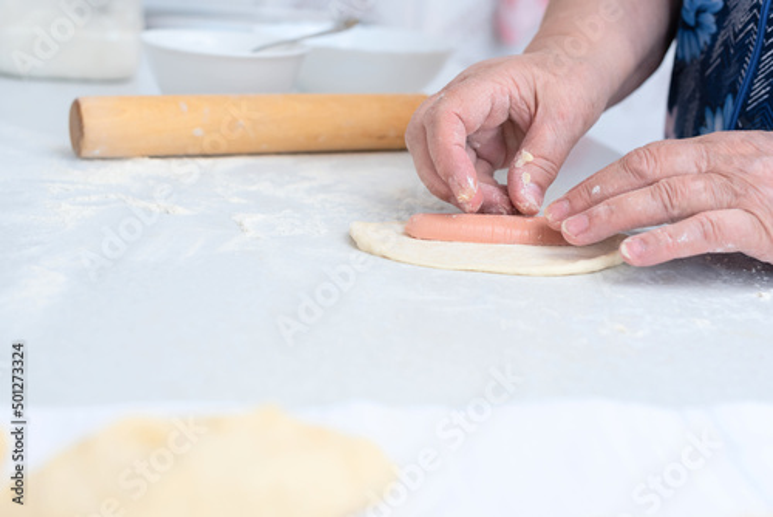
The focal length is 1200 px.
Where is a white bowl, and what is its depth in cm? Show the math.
Pixel: (221, 62)
Opposite edges: (149, 58), (299, 67)
Apparent span = √((299 − 149)² + (67 − 58)²) = 150 px
Actual span ≈ 13.7 cm
Depth = focal length × actual span / apparent span = 1200 × 13.7 / 150 = 109.6 cm
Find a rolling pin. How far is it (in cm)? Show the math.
Pixel: (240, 123)
Opposite edges: (70, 129), (410, 116)
Apparent span = √((410 − 70)² + (129 − 116)²) = 340 px
Actual span ≈ 27.9 cm
Depth = focal length × actual span / apparent span = 1200 × 27.9 / 340 = 98.5 cm
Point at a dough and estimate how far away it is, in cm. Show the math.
Pixel: (486, 254)
Opposite edges: (356, 242), (619, 263)
Apparent span = √((619 − 356)² + (263 − 242)²) = 264 px
Actual span ≈ 17.4 cm
Depth = focal length × actual span / apparent span = 1200 × 17.4 / 264 = 79.1 cm
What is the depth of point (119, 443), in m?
0.615
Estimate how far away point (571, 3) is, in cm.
98.2
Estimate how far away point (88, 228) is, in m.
0.808
